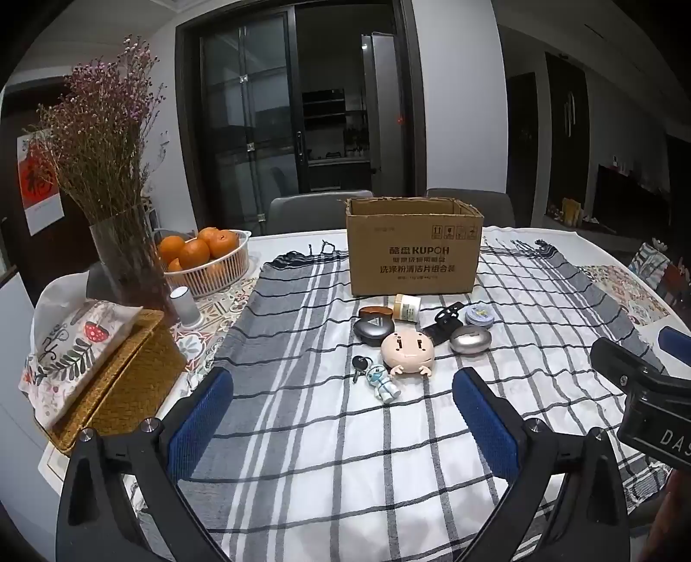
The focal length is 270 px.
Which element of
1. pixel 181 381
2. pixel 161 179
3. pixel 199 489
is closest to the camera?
pixel 199 489

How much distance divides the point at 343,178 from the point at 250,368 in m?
3.323

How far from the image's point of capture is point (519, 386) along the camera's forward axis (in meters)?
0.274

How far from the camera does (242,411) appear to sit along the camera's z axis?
28.6 cm

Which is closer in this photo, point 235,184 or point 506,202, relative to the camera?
point 506,202

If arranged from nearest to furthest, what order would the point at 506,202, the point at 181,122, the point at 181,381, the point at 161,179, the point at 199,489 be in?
the point at 199,489, the point at 181,381, the point at 506,202, the point at 181,122, the point at 161,179

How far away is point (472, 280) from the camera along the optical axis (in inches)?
17.50

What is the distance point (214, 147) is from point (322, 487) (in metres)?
1.910

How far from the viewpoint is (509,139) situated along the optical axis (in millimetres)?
1270

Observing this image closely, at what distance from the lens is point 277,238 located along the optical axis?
2.624 ft

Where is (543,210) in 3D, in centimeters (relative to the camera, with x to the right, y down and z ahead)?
(225.6, -94.2, 225.1)

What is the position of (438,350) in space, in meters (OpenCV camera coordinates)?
(0.135, 0.079, 0.351)

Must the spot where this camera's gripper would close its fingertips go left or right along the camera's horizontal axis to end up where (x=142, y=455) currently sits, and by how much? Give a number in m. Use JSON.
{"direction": "left", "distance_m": 0.056}

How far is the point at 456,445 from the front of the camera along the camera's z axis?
9.01 inches

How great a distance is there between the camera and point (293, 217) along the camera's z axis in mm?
834

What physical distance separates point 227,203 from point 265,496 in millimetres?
1852

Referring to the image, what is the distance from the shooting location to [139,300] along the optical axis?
1.272 ft

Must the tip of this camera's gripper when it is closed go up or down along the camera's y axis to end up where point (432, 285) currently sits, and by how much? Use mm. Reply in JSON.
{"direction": "up", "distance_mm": 49}

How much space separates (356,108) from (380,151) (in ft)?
6.467

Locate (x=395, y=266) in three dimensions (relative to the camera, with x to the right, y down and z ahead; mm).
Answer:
(90, -47, 440)

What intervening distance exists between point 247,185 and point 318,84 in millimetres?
2296

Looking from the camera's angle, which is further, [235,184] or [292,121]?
[235,184]

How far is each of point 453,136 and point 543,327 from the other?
1.424 meters

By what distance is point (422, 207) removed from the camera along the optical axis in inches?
20.33

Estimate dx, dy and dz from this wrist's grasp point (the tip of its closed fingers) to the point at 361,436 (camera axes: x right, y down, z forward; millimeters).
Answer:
(20, 117, 124)

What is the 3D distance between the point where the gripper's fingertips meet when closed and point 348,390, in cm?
19.6

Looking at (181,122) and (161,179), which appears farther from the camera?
(161,179)
